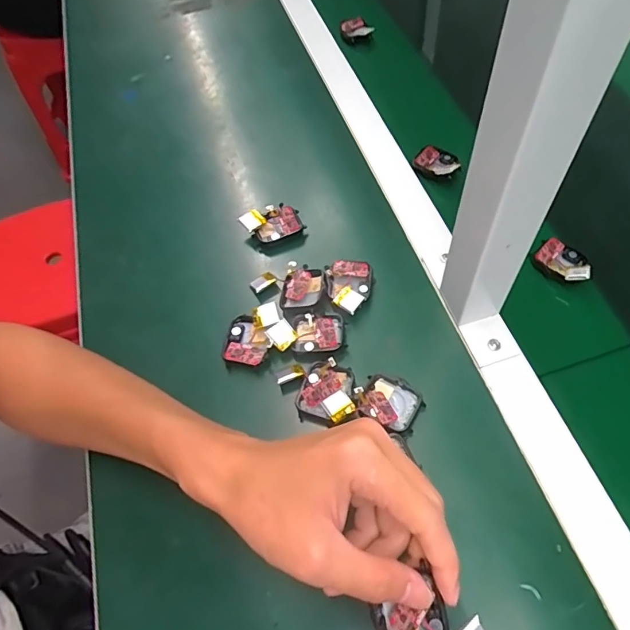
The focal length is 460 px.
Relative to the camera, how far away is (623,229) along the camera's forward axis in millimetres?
597

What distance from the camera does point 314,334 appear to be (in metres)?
0.38

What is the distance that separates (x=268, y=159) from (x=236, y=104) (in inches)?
3.63

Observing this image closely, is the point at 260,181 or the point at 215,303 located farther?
the point at 260,181

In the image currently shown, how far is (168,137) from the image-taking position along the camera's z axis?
0.55 meters

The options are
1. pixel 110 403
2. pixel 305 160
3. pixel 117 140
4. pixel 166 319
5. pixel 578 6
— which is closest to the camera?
pixel 578 6

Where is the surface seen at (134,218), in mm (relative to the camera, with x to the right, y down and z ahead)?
(-179, -97, 486)

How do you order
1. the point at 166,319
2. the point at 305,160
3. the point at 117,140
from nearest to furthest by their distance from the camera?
the point at 166,319 → the point at 305,160 → the point at 117,140

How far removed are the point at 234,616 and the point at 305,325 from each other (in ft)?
0.68

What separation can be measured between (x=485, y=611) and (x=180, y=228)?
16.08 inches

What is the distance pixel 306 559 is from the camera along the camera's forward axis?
21.7cm

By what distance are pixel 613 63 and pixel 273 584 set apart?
1.121 feet

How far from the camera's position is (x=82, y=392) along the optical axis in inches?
12.46

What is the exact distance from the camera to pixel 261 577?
0.30 meters

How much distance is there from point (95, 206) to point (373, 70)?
0.40 metres

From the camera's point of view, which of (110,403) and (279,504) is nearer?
(279,504)

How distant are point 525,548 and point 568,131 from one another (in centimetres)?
25.7

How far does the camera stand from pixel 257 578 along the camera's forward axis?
11.75 inches

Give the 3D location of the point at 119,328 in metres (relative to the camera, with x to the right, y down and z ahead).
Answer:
(-0.166, 0.012, 0.416)

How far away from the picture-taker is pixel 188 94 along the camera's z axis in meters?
0.58

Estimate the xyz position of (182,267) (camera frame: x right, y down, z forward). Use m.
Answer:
(-0.121, -0.045, 0.445)

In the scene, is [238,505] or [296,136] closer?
[238,505]

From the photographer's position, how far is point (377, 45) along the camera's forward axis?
60.7 cm
